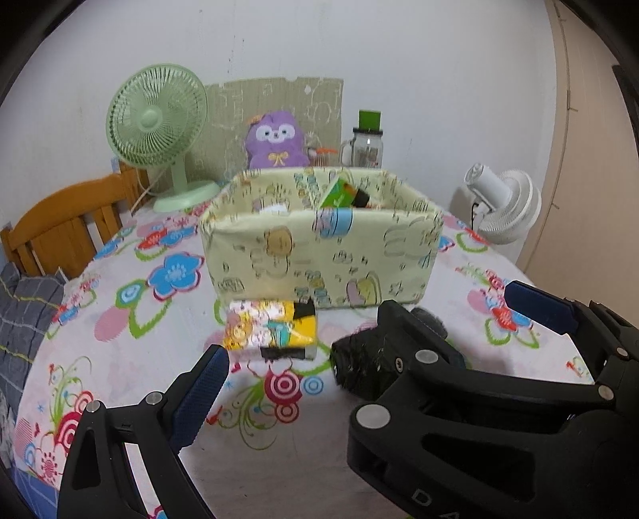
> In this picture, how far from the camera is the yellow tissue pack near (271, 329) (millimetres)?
175mm.
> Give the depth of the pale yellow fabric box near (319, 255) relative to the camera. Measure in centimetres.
18.2cm.
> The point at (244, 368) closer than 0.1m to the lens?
No.
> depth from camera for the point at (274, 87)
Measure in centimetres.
47.2cm.
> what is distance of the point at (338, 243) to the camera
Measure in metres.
0.178m.
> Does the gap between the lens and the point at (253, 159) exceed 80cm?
No.
